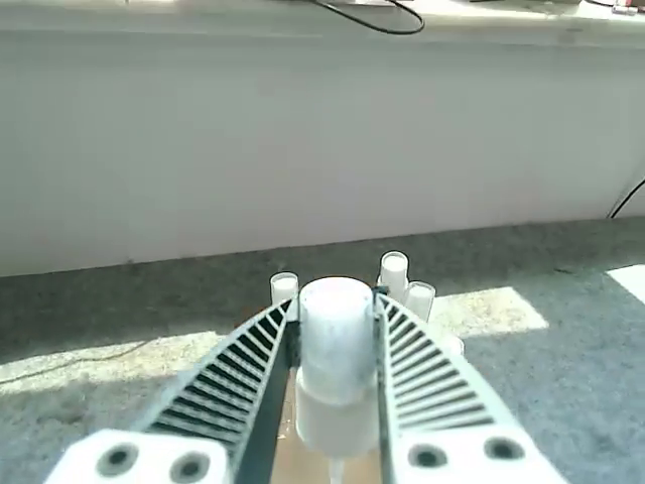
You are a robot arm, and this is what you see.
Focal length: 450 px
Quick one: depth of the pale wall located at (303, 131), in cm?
Somewhere near 45.7 cm.
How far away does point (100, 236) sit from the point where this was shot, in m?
Point (100, 236) sits about 0.466 m away.
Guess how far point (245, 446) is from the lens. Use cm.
About 8.1 cm from the camera.
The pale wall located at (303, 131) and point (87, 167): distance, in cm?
Approximately 20.6 cm.
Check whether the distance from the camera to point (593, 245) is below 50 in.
yes
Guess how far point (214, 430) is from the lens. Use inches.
That's 3.5 in.
